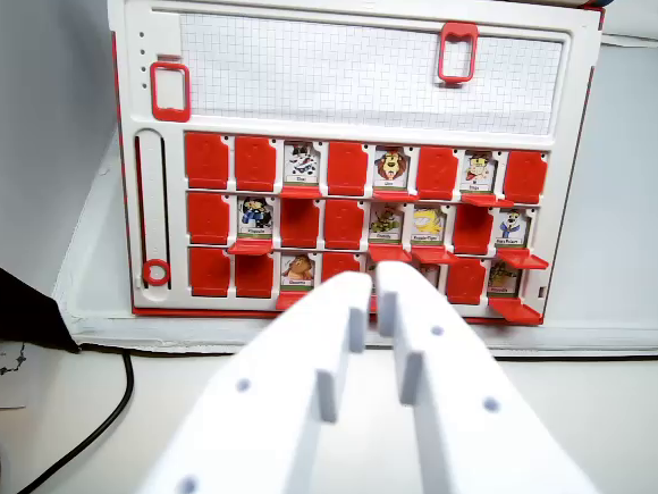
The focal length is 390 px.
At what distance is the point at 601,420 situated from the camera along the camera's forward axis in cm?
29.8

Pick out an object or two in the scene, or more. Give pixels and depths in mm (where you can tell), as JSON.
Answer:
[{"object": "black cable", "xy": [81, 443]}, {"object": "red-and-white flip-card board", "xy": [347, 57], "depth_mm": 252}]

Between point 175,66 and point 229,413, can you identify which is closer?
point 229,413

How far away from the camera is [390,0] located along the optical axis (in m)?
0.241

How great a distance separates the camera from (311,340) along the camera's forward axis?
75 millimetres

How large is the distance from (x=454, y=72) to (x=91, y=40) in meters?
0.309

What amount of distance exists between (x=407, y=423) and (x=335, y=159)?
0.197m

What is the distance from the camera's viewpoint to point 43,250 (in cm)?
28.9

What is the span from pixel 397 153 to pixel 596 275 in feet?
0.732

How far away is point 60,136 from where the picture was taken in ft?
0.994

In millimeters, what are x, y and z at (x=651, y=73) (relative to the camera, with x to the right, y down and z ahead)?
(437, -236, 520)

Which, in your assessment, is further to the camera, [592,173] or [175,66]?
[592,173]

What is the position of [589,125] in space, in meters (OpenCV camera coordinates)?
(0.300, -0.141, 0.449)

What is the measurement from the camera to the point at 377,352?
1.020ft

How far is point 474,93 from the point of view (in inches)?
10.34

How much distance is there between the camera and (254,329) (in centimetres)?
29.9

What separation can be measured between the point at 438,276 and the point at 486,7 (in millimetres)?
186

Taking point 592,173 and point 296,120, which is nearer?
point 296,120
